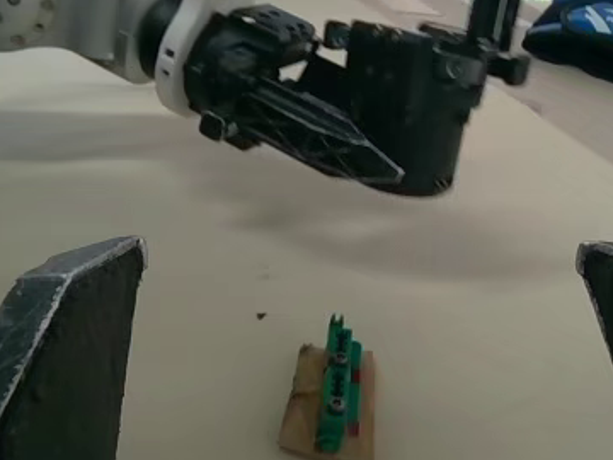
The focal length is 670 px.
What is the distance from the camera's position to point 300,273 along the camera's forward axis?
283 millimetres

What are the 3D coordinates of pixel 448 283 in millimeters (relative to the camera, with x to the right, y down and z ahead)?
(62, 23, 292)

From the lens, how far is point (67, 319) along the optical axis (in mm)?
74

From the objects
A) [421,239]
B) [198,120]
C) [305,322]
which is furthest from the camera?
[198,120]

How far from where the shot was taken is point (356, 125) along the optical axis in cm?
27.7

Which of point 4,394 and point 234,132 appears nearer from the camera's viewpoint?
point 4,394

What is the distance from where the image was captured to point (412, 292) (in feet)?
0.930

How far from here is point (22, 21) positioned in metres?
0.308

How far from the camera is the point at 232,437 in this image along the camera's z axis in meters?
0.209

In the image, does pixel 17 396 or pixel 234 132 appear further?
pixel 234 132

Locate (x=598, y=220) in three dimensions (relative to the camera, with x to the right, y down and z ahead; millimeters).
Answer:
(162, -5, 366)

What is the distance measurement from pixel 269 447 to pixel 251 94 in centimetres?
14.5

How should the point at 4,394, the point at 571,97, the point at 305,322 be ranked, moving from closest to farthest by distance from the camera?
1. the point at 4,394
2. the point at 305,322
3. the point at 571,97

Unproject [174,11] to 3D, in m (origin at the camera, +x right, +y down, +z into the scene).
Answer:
(-0.061, -0.103, 0.311)

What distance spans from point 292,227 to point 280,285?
0.146 ft

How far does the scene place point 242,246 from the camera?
0.964 ft

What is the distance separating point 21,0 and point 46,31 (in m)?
0.021

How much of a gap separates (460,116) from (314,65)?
2.83 inches

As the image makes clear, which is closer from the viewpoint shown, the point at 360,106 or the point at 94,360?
the point at 94,360

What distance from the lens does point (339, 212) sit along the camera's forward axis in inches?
13.01

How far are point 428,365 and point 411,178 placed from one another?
75 millimetres

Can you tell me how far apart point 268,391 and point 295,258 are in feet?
0.252

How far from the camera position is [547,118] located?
0.503 metres
